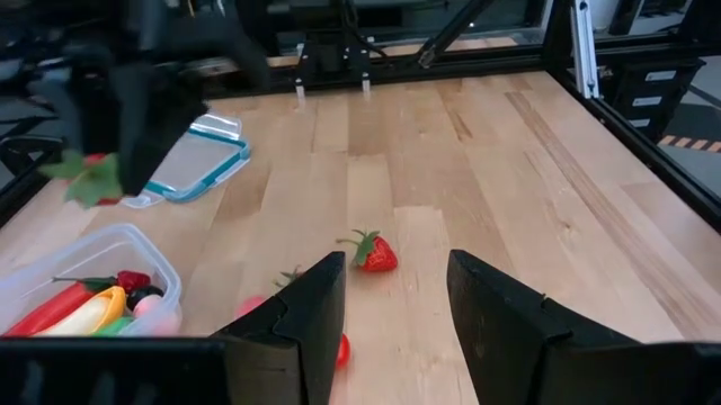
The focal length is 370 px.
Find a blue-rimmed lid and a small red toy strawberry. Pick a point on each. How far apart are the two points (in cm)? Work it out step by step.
Blue-rimmed lid: at (208, 155), depth ≈ 46.2 cm
Small red toy strawberry: at (376, 259), depth ≈ 30.2 cm
Difference in the image plane ≈ 23.4 cm
Depth difference = 46.2 − 30.2 = 16.0 cm
Total distance = √(difference in the image plane² + depth difference²) = √(23.4² + 16.0²) = 28.3 cm
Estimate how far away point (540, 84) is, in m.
0.564
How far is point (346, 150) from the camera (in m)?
0.461
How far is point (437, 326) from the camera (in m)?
0.271
